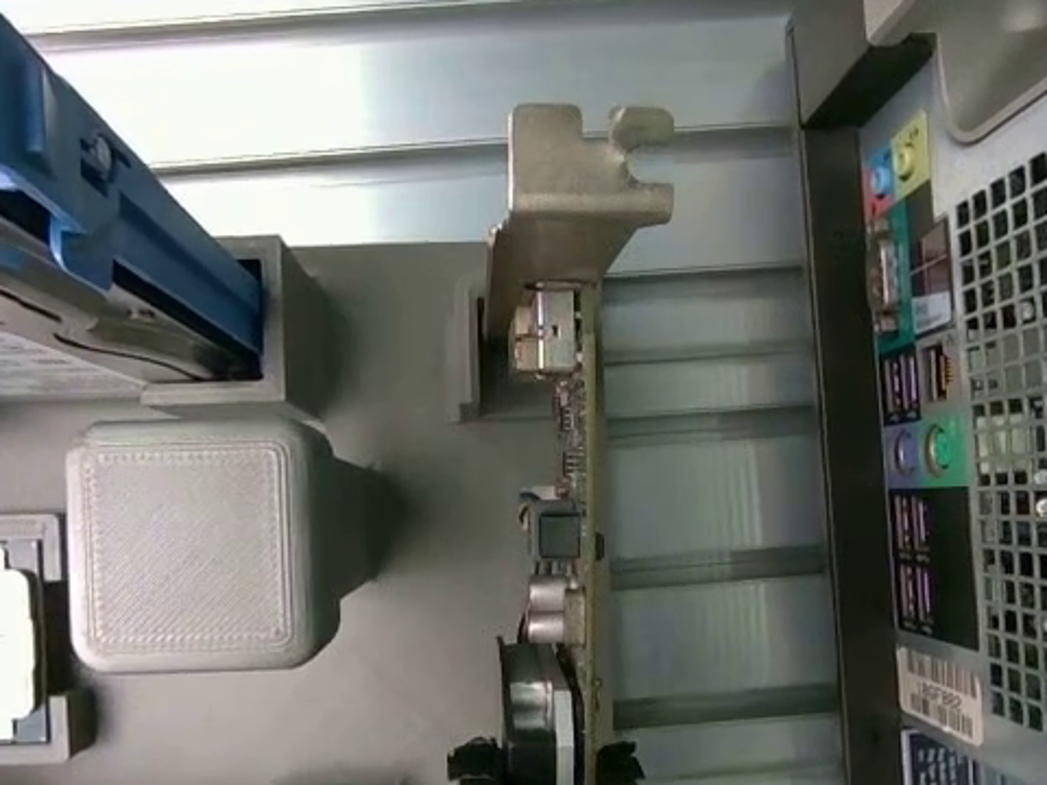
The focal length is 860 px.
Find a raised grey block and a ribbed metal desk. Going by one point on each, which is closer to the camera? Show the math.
Raised grey block: pixel (197, 548), depth ≈ 9.5 cm
Ribbed metal desk: pixel (459, 79), depth ≈ 23.9 cm
Comparison: 9.5 < 23.9
Answer: raised grey block
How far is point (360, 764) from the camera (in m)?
0.237
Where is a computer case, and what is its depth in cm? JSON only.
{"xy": [1035, 482], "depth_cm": 16.6}
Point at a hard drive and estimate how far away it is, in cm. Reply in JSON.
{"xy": [1, 341], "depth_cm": 14.2}
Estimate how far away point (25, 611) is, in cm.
21.9
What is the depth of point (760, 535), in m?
0.242
